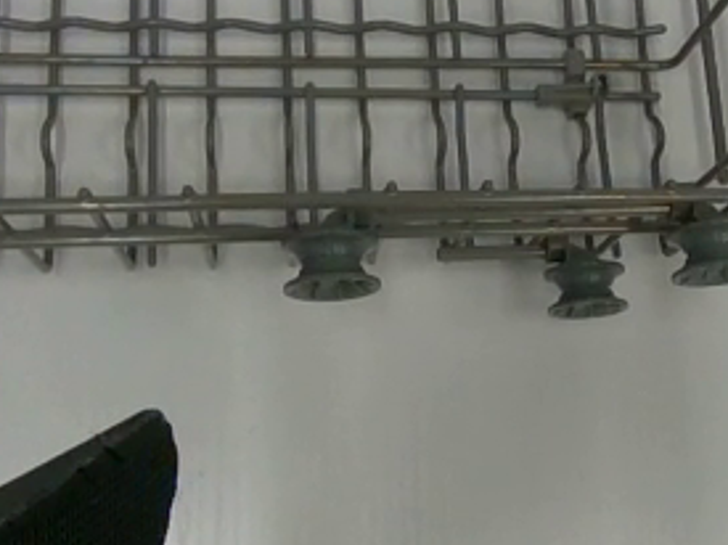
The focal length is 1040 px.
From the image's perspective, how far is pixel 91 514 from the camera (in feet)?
0.396

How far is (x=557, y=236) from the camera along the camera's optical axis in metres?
0.369

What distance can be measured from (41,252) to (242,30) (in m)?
0.114

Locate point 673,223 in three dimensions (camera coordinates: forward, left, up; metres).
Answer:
(0.332, -0.102, 0.016)

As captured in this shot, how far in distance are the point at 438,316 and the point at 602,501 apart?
93mm

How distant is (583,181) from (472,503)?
133 mm

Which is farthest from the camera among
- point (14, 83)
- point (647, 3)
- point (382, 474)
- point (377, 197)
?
point (647, 3)

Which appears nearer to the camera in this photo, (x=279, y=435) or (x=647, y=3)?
(x=279, y=435)

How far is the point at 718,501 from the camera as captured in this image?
382 millimetres

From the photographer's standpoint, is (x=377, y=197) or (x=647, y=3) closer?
(x=377, y=197)

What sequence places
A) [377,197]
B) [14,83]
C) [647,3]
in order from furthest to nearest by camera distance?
[647,3], [14,83], [377,197]

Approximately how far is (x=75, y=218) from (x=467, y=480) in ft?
0.570

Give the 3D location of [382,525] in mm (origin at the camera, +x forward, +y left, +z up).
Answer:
(374, -7, -91)

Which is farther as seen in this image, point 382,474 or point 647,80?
point 647,80

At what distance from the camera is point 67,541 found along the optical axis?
0.114 m

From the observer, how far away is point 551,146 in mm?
413

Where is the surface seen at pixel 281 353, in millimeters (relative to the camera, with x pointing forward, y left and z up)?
(387, 29, -30)

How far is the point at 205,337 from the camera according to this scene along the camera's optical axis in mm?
387

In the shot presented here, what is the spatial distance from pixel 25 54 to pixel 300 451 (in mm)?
179

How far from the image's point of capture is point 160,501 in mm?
145

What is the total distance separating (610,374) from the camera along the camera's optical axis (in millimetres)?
392

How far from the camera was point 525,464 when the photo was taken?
1.252 feet

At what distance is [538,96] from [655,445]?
0.145 metres
